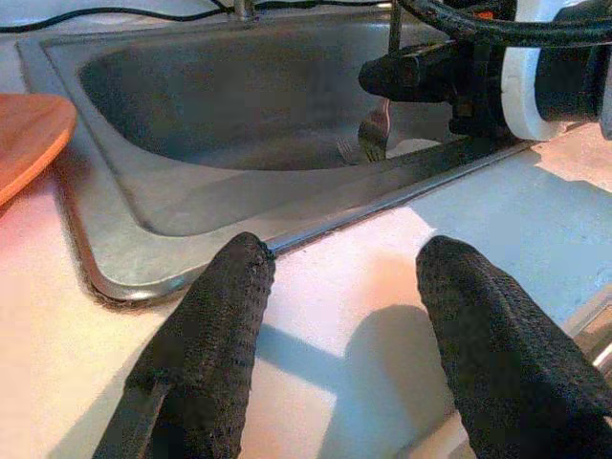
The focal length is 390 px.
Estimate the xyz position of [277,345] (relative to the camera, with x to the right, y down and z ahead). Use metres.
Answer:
(-0.007, 0.030, 0.107)

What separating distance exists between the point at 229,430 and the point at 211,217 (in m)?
0.09

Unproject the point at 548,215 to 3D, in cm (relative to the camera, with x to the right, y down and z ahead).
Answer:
(10.3, -0.8, 16.3)

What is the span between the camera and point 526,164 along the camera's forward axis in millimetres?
194

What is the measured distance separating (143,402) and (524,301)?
65 millimetres

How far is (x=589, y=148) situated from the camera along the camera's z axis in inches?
8.33

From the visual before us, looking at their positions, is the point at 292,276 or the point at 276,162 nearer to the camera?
the point at 292,276

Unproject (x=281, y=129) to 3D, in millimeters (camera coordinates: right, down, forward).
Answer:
(-34, -152, 563)

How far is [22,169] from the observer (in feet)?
0.45

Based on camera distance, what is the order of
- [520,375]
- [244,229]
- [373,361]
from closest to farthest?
[520,375]
[373,361]
[244,229]

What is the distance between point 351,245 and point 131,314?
0.242ft

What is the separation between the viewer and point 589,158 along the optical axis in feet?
0.67

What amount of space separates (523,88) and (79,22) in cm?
49.1

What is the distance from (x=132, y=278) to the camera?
0.12 meters

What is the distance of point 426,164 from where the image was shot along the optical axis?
0.18m

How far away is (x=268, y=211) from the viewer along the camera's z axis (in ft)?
0.47

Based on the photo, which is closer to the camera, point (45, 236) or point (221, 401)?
point (221, 401)

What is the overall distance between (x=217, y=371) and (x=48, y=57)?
40.6 cm

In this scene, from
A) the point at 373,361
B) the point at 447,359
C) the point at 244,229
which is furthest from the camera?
the point at 244,229

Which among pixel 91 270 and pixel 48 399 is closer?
pixel 48 399

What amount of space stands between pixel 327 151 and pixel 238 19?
214mm

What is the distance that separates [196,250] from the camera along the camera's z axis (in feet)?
0.41

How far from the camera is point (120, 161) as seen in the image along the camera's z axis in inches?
7.04
